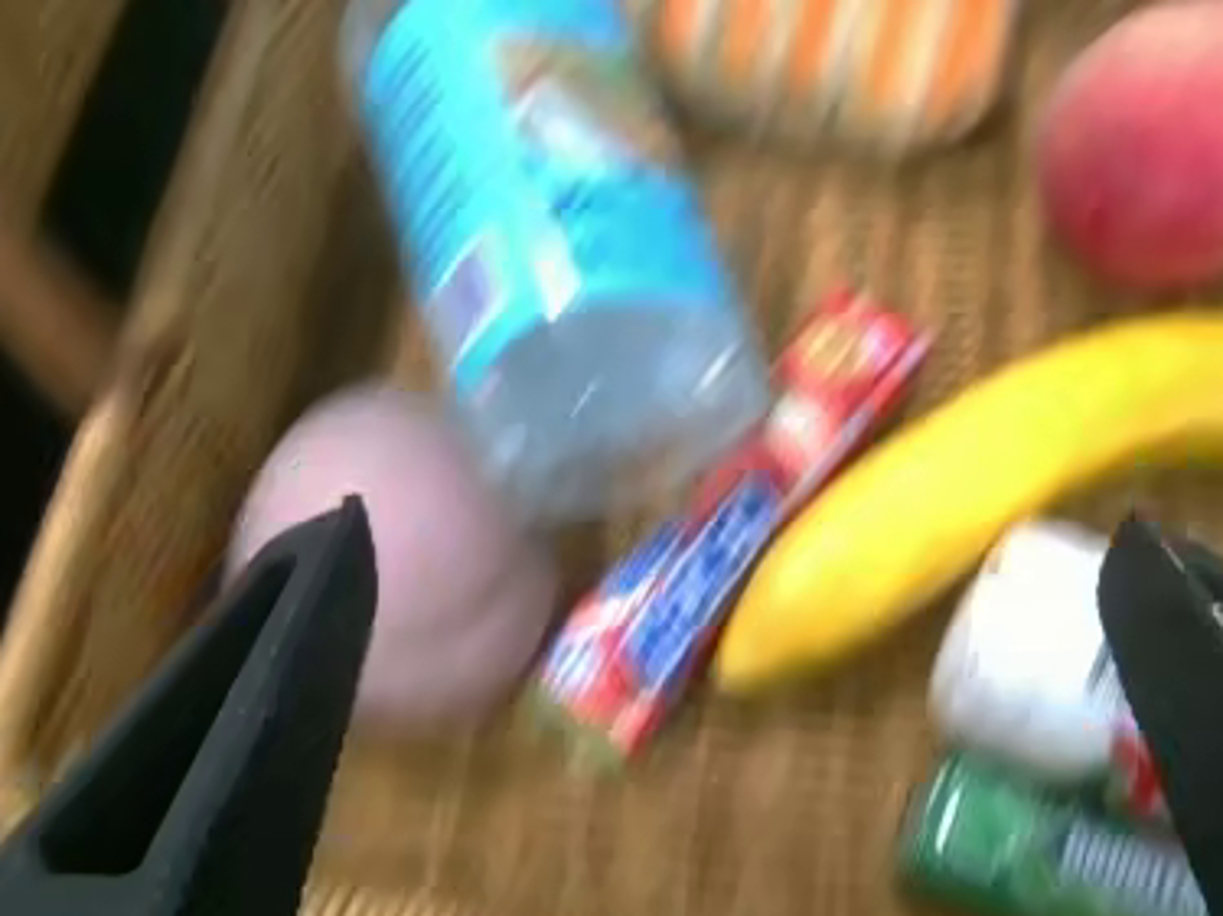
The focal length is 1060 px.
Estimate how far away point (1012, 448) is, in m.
0.23
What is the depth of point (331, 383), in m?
0.27
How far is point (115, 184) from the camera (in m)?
0.29
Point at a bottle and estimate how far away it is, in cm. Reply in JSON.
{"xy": [595, 343], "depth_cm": 20.8}
